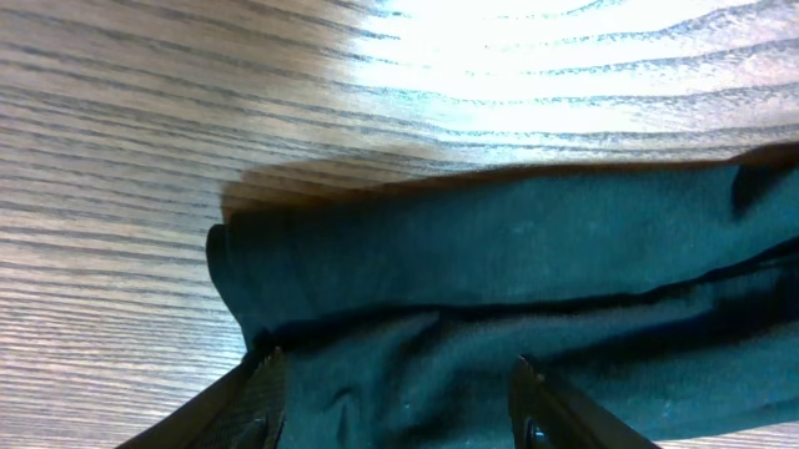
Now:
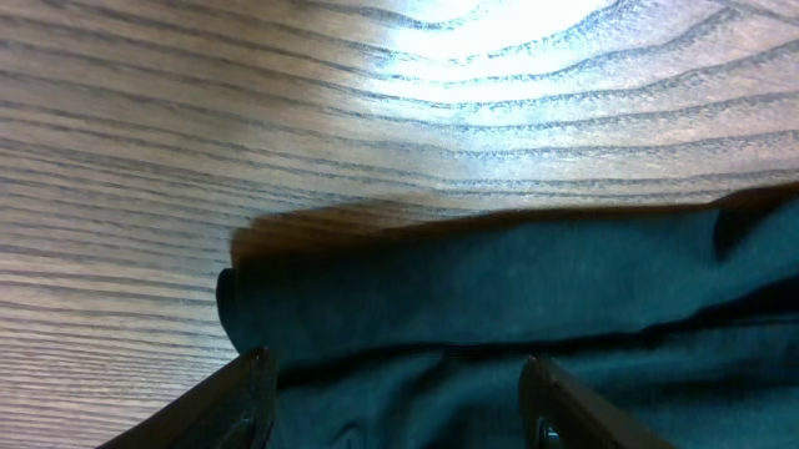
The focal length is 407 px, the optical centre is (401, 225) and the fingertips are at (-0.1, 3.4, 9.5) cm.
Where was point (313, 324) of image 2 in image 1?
[308, 283]
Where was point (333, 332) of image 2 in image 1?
[329, 292]
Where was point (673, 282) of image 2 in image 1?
[686, 241]
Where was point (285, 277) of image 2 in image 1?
[278, 232]
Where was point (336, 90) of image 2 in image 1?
[332, 28]
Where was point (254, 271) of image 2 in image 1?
[245, 226]
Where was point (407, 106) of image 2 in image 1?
[409, 48]
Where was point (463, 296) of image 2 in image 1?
[466, 255]
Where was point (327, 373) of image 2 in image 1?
[320, 336]
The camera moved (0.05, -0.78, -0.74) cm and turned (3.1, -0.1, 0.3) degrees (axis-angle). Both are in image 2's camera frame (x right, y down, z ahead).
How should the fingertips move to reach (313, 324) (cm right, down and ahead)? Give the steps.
Match in image 1: (308, 283)
Lens distortion: small
Without the rotation = (308, 283) rotated by (-3.1, 0.1, -0.3) degrees = (308, 306)
Shift in y = 306 - 324 = -18 px
Pixels from centre = 306 - 225 = 81 px
Depth = (focal length * move down - pixels from centre * move ahead) / shift = (407 * (-0.78) - 81 * (-0.74)) / (-18) = (-317.46 - (-59.94)) / (-18) = -257.52 / (-18) = 14.3 cm
Right of the camera = (x - centre x) * depth / focal length = (313 - 401) * 14.3 / 407 = -3.1 cm
Down from the camera = (y - centre y) * depth / focal length = (324 - 225) * 14.3 / 407 = 3.5 cm
Offset = (right, down, depth) - fingertips = (-3.1, 3.5, 14.3) - (-0.1, 3.4, 9.5) = (-3.0, 0.1, 4.8) cm
Would the fingertips close on that exact spot? no
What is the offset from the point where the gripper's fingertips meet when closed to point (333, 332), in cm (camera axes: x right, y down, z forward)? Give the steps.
Match in image 1: (329, 292)
Lens distortion: small
Without the rotation = (329, 292) rotated by (-3.1, 0.1, -0.3) degrees = (329, 315)
Shift in y = 315 - 332 = -17 px
Pixels from centre = 315 - 225 = 90 px
Depth = (focal length * move down - pixels from centre * move ahead) / shift = (407 * (-0.78) - 90 * (-0.74)) / (-17) = (-317.46 - (-66.6)) / (-17) = -250.86 / (-17) = 14.8 cm
Right of the camera = (x - centre x) * depth / focal length = (333 - 401) * 14.8 / 407 = -2.5 cm
Down from the camera = (y - centre y) * depth / focal length = (332 - 225) * 14.8 / 407 = 3.9 cm
Offset = (right, down, depth) - fingertips = (-2.5, 3.9, 14.8) - (-0.1, 3.4, 9.5) = (-2.4, 0.5, 5.3) cm
Would the fingertips close on that exact spot? no
